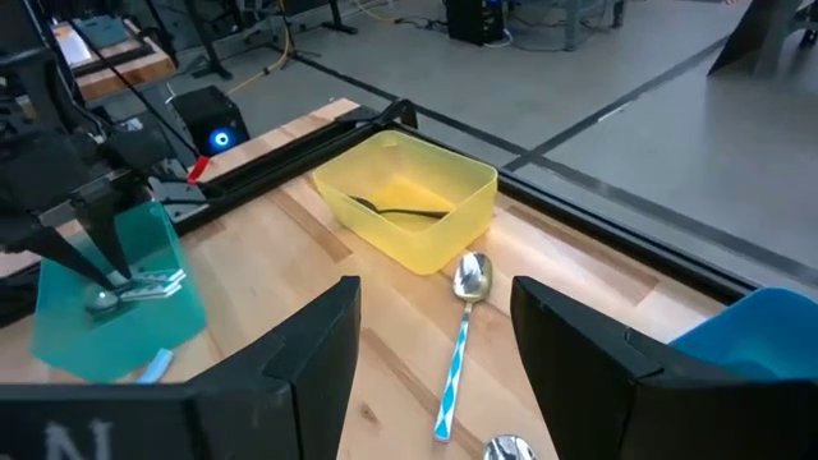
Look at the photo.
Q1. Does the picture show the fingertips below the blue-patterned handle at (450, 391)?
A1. no

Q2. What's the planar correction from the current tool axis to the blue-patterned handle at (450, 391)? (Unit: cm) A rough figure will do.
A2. 2 right, 17 down

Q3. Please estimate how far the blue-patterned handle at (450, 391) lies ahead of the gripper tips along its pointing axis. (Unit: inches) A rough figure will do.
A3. 6

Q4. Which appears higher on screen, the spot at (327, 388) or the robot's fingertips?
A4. the robot's fingertips

